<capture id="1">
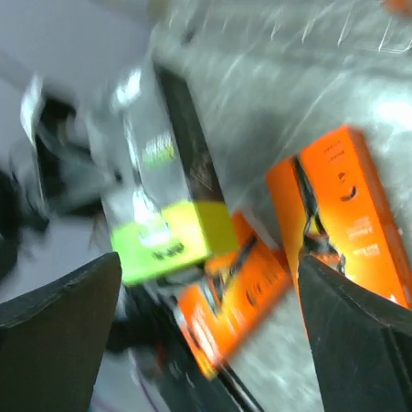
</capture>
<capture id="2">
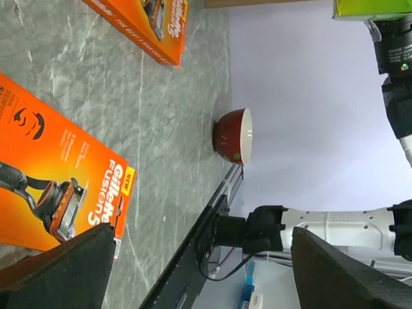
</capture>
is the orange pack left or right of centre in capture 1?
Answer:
right
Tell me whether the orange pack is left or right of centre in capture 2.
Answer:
left
